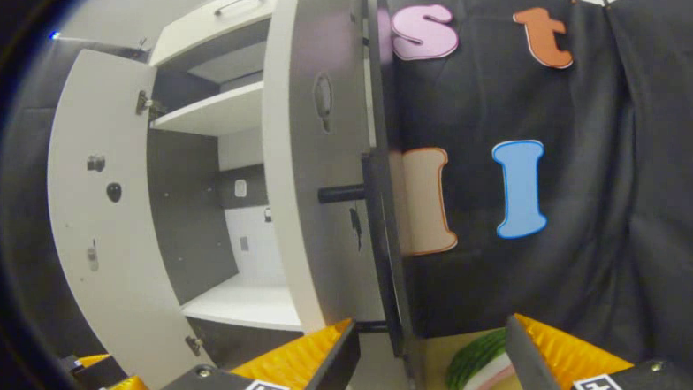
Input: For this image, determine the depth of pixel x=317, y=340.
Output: 12.4 centimeters
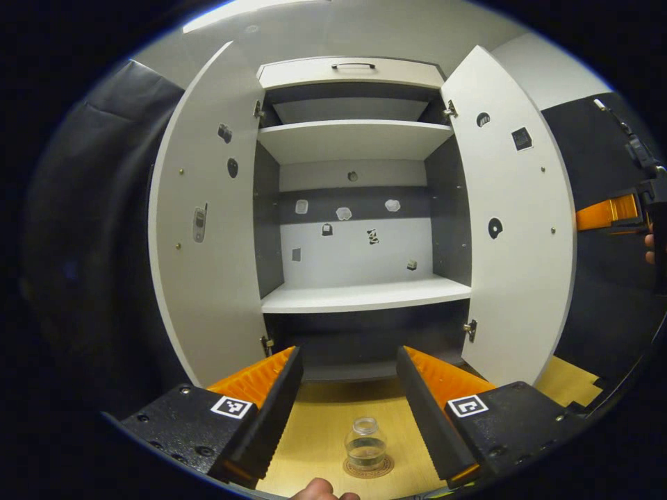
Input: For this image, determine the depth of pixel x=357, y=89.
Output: 44.4 centimeters
